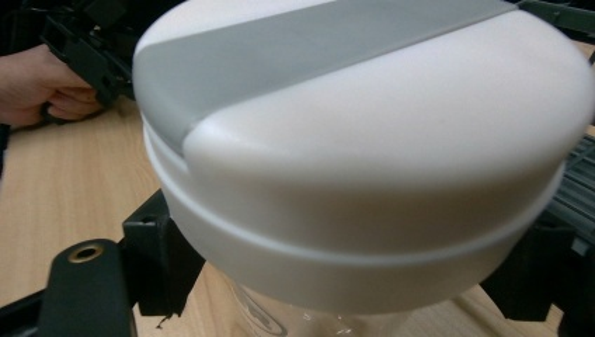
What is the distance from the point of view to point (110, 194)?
0.796 feet

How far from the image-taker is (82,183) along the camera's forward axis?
0.255m

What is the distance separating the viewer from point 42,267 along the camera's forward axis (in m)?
0.199

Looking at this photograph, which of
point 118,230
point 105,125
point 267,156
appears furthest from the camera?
point 105,125

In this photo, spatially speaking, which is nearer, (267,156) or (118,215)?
(267,156)

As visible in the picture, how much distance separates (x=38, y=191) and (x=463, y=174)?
1.044ft

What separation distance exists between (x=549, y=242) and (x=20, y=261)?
0.921ft

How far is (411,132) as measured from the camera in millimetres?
42

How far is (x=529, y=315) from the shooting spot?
71 millimetres

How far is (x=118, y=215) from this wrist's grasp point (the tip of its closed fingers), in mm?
184

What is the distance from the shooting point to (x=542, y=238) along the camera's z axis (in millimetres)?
64

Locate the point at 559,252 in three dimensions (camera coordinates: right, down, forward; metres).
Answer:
(0.057, 0.018, 0.066)

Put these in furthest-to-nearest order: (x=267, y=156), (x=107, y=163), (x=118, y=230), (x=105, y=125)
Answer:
(x=105, y=125) > (x=107, y=163) > (x=118, y=230) > (x=267, y=156)

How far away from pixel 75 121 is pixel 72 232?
6.54 inches

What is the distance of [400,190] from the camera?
40 mm

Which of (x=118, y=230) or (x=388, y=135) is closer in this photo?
(x=388, y=135)

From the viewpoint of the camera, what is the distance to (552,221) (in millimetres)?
66

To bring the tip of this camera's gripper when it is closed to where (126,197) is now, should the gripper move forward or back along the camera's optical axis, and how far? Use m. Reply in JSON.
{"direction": "forward", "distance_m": 0.126}

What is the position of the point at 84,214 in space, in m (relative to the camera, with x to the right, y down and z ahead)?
(-0.161, 0.035, 0.230)

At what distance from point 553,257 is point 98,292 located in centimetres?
9.2

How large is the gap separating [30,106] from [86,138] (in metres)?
0.060

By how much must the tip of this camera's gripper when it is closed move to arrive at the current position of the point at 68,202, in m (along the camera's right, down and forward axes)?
(-0.190, 0.021, 0.128)

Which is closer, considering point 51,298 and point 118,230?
point 51,298

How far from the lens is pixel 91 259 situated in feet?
0.202

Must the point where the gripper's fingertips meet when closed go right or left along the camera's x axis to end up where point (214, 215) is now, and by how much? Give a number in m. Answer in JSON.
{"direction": "left", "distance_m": 0.022}

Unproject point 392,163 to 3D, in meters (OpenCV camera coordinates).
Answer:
(0.012, -0.001, 0.040)

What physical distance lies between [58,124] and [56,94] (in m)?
0.041
